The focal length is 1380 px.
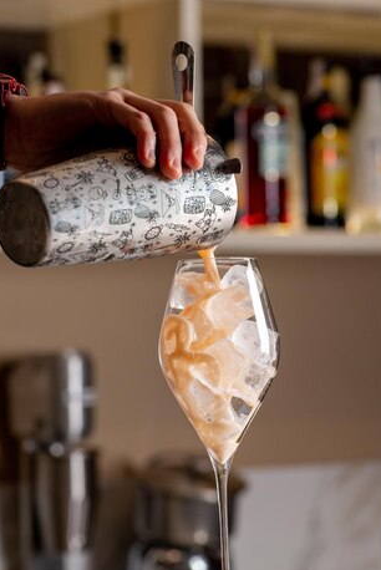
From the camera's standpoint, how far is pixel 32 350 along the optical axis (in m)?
2.15

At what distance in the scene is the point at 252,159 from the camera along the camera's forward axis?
2.10 metres

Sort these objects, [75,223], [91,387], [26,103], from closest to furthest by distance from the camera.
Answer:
[75,223] < [26,103] < [91,387]

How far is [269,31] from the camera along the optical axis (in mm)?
2207

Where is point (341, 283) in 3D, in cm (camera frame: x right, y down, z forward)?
(26, 0, 239)

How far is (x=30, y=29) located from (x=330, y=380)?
0.78m

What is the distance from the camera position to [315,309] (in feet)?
7.75

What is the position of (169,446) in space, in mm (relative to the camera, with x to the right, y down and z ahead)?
(-33, 260, 2229)

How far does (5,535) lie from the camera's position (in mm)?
2090

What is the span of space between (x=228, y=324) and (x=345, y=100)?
1.46 meters

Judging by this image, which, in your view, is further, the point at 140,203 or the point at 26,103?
the point at 26,103

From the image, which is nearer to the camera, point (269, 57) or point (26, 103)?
point (26, 103)

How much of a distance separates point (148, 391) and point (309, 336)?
1.02 feet

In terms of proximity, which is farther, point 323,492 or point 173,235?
point 323,492

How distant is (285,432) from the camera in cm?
233

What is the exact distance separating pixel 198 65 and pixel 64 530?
71 cm

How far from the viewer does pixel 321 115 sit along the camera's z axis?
2210 mm

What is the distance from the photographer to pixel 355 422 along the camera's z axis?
2.40 meters

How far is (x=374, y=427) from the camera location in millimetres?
2414

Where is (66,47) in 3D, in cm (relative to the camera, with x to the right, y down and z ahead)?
(-19, -36, 212)

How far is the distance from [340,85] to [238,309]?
4.75ft

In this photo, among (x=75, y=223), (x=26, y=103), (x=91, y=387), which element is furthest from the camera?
(x=91, y=387)

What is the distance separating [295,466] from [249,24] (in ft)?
2.40
